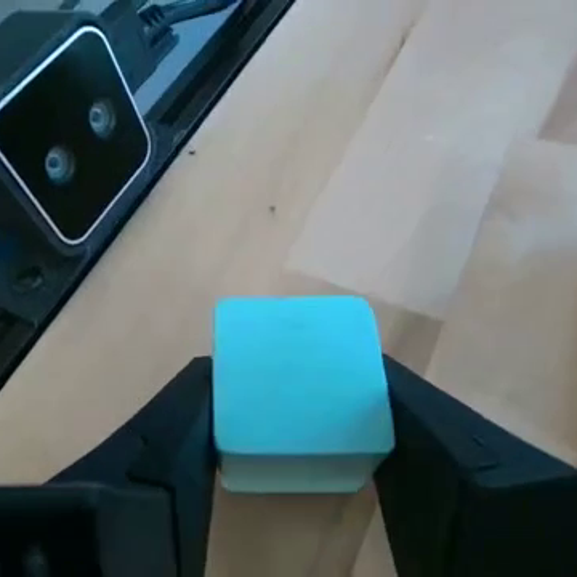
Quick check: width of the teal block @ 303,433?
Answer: about 3.0 cm
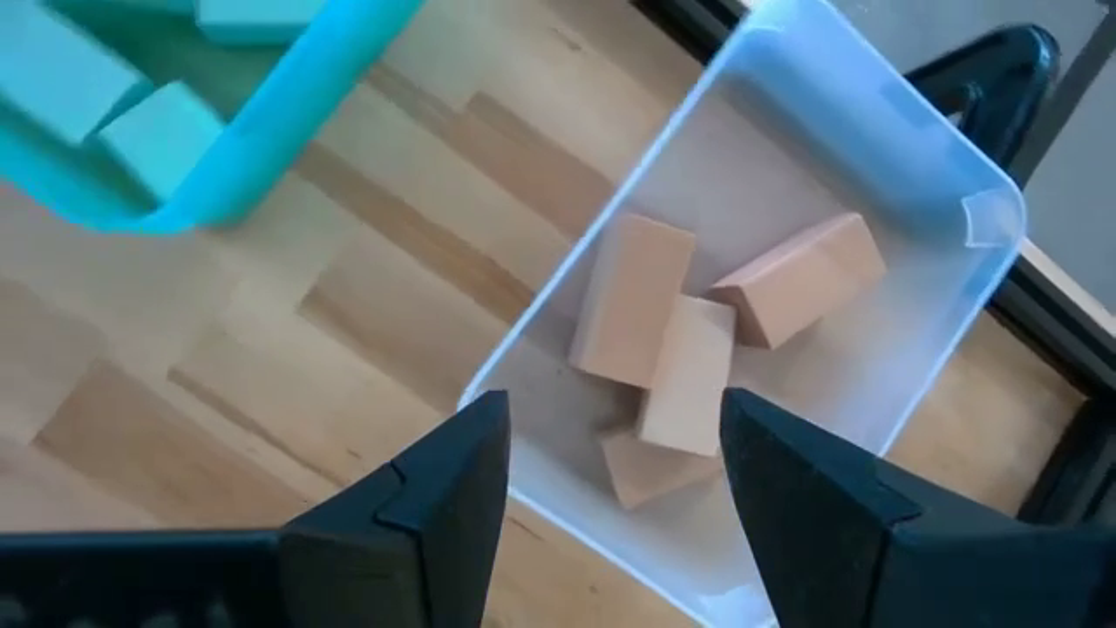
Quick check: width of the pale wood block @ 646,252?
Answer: about 3.2 cm
